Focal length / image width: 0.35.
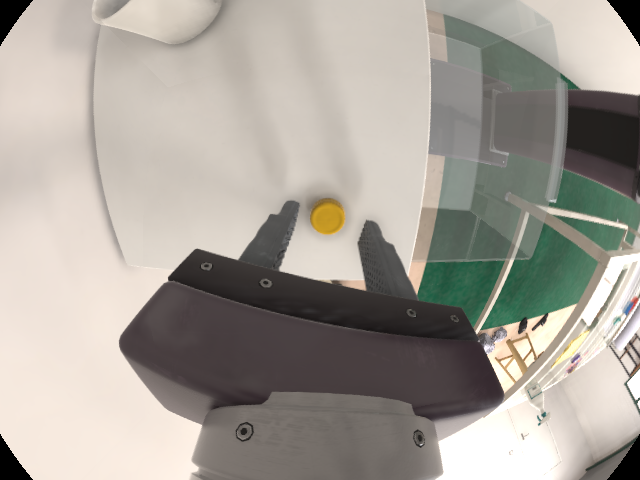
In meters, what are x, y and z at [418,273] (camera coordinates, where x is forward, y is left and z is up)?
(1.275, -0.600, -0.204)

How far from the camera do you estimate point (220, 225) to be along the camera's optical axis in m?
0.21

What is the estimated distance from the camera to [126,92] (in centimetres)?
14.5

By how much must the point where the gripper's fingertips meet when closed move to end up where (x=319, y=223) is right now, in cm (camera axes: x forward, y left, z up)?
(1.0, 0.8, 0.1)

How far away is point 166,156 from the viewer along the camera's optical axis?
0.18 metres

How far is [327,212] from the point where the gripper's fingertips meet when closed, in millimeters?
12

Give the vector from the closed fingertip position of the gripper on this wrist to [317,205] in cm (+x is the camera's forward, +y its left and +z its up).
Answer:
(0.4, 1.0, 1.6)

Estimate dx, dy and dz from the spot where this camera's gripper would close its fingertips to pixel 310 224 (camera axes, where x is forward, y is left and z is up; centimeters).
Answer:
(2.5, 1.7, 0.1)

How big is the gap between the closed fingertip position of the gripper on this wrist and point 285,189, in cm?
5.1

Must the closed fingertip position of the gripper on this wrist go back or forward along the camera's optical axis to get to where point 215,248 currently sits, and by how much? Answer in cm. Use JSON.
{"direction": "forward", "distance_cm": 4.2}

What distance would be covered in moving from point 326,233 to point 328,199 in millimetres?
30

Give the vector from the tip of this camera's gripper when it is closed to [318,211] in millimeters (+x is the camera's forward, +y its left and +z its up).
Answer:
(5, 9, 11)

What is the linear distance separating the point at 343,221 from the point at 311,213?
0.03 metres

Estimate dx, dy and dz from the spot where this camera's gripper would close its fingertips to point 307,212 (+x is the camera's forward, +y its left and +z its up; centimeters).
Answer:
(2.0, 1.9, 1.2)

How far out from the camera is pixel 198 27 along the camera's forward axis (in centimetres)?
11.4

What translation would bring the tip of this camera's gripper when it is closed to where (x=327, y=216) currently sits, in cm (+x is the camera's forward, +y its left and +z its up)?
(0.7, 0.2, 0.7)

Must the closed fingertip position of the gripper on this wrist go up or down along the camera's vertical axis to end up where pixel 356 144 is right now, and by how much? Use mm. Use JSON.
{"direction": "up", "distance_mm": 66}

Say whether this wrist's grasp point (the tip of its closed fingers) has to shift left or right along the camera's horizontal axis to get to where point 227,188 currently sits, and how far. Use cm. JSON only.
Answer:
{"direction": "left", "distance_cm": 9.5}

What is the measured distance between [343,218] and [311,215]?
28 millimetres

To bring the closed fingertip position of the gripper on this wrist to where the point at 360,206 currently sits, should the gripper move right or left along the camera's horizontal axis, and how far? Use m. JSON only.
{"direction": "right", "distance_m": 0.029}
